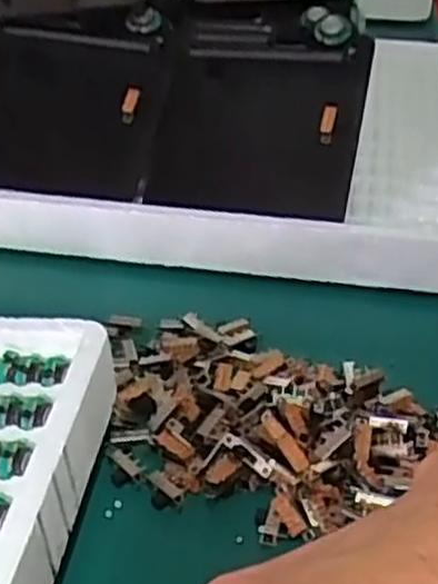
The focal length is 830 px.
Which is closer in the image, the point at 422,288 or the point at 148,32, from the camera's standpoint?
the point at 422,288

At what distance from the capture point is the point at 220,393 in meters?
0.347

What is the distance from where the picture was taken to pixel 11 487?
0.895ft

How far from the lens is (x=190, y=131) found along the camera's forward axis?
1.625ft

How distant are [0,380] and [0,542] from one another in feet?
0.275

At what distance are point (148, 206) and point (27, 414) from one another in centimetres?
16.8

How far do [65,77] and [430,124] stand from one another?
0.808 ft

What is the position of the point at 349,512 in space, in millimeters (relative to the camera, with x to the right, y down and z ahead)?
(48, 80, 294)

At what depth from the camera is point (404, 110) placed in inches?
23.27

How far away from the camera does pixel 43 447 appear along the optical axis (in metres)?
0.281

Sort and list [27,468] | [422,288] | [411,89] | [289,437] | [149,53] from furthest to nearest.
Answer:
1. [411,89]
2. [149,53]
3. [422,288]
4. [289,437]
5. [27,468]

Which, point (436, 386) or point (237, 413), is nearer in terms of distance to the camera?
point (237, 413)

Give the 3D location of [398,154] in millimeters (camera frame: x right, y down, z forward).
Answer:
(115, -87, 538)

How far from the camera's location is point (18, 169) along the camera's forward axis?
454 millimetres

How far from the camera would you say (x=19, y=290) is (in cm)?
47.8

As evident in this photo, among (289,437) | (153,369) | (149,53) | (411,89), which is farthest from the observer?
(411,89)

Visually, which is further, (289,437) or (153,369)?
(153,369)

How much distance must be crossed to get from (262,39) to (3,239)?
0.608 feet

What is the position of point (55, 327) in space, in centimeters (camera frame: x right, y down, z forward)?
(-6.6, 1.5, 33.4)

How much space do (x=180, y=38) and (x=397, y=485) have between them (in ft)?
1.047

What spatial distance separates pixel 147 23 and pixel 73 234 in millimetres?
140

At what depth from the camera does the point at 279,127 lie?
18.63 inches

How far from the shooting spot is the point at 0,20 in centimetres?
52.0
